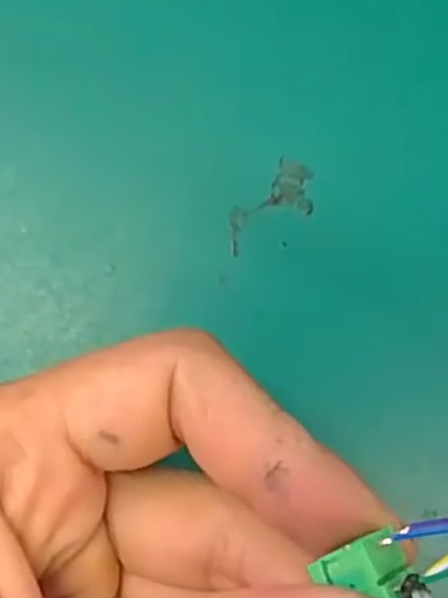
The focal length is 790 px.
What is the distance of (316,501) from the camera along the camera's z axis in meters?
0.122

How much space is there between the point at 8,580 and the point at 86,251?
0.087 m

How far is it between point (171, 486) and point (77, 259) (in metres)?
0.069

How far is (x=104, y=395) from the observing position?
131 millimetres

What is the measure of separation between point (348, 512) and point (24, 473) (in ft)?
0.173

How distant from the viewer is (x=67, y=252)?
188 millimetres

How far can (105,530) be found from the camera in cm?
14.0

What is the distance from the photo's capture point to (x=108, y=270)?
0.617 feet

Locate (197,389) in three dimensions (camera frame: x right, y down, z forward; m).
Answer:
(-0.005, 0.015, 0.130)

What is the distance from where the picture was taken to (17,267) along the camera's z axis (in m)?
0.187

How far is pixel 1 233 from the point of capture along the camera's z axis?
0.615 feet

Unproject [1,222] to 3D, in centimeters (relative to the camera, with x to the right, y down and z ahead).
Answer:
(-5.3, -1.7, 18.8)

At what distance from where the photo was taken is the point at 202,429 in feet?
0.424

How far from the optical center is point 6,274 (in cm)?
18.6

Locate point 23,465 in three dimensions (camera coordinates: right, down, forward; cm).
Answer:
(-3.3, 2.7, 12.6)
